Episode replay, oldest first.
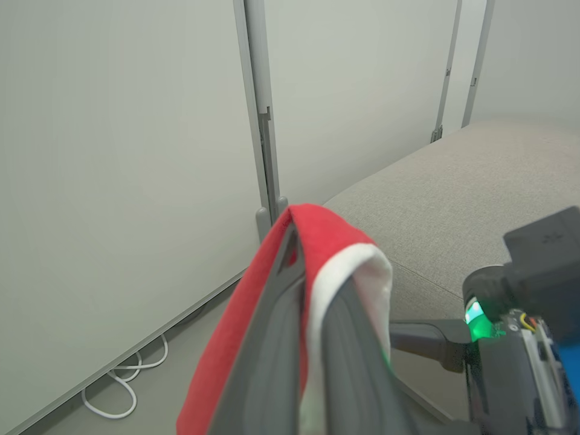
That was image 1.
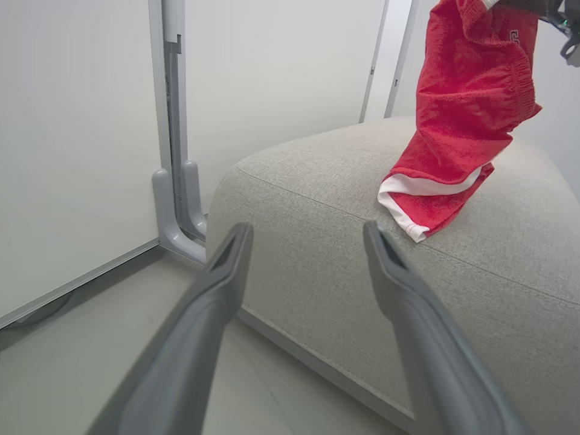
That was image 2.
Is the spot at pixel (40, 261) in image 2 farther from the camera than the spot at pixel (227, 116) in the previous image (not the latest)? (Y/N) N.
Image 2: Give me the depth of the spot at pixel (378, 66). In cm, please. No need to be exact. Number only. 135
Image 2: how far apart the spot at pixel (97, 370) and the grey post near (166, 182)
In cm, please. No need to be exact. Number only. 37
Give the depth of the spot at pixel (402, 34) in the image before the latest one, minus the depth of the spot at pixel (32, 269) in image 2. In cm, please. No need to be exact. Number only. 47
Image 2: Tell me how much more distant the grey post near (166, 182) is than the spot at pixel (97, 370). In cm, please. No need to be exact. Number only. 16
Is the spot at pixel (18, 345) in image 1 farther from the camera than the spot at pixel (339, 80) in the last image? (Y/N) N.
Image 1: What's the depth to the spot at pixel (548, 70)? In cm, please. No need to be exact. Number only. 99
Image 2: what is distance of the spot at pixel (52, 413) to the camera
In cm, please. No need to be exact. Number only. 45
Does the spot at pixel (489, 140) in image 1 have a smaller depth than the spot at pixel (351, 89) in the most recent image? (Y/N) Y.
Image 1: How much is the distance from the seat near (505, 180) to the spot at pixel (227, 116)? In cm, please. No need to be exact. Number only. 62
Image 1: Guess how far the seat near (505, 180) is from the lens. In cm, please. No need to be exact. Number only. 58
